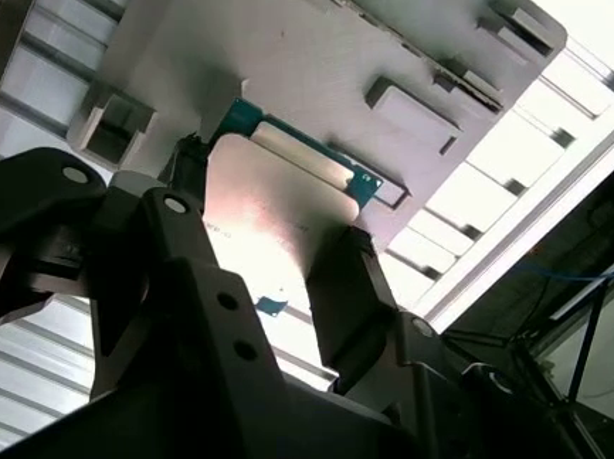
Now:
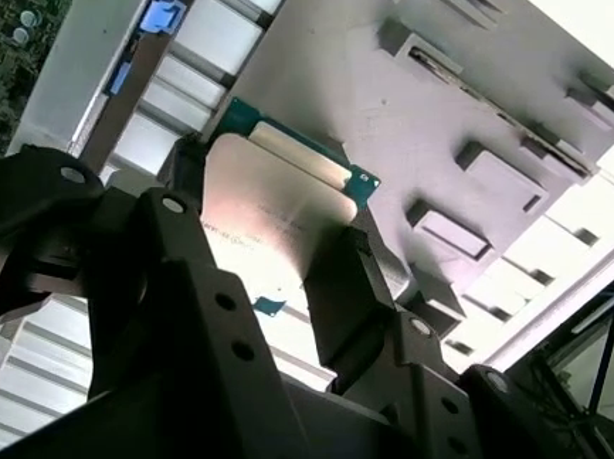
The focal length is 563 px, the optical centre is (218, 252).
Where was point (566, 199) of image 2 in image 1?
[487, 142]
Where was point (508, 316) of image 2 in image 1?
[439, 275]
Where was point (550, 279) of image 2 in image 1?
[480, 234]
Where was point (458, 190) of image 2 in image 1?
[371, 133]
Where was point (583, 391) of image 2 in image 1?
[564, 380]
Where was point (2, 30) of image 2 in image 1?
out of view
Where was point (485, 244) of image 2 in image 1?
[403, 192]
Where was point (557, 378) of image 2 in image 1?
[540, 368]
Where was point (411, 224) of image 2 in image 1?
hidden
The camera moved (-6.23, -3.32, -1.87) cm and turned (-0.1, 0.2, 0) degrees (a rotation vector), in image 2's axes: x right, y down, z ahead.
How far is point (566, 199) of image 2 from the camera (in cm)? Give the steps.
In image 1: (487, 142)
Lens distortion: small
With the camera's turn undone = (487, 142) rotated by (0.1, -0.2, 0) degrees = (485, 141)
Disparity in x = 485 - 566 = -81 px
Pixels from centre = 485 - 218 = 267 px
Depth = (focal length * move right - pixels from centre * move ahead) / disparity = (563 * (-6.23) - 267 * (-1.87)) / (-81) = (-3507.49 - (-499.29)) / (-81) = -3008.2 / (-81) = 37.1 cm
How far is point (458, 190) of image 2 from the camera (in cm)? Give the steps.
In image 1: (371, 133)
Lens distortion: small
With the camera's turn undone = (371, 133) rotated by (0.1, -0.2, 0) degrees = (369, 132)
Disparity in x = 369 - 458 = -89 px
Pixels from centre = 369 - 218 = 151 px
Depth = (focal length * move right - pixels from centre * move ahead) / disparity = (563 * (-6.23) - 151 * (-1.87)) / (-89) = (-3507.49 - (-282.37)) / (-89) = -3225.12 / (-89) = 36.2 cm
